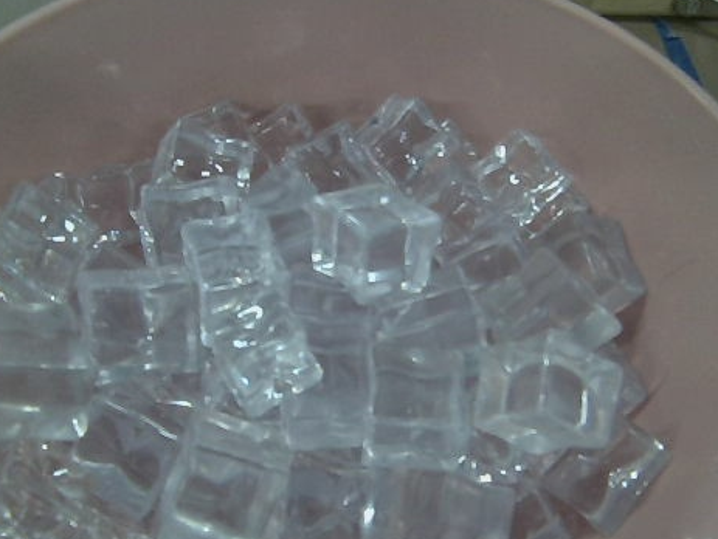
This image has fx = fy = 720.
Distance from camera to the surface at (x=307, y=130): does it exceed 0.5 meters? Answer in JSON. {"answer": false}
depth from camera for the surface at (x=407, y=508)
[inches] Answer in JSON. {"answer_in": 6.2}
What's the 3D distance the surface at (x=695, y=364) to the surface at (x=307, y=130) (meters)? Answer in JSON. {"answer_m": 0.134}
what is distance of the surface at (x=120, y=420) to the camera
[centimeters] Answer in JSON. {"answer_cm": 15.7}
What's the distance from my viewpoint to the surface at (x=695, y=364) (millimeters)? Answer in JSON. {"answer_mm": 177}
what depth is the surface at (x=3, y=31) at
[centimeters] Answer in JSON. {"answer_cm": 18.6}
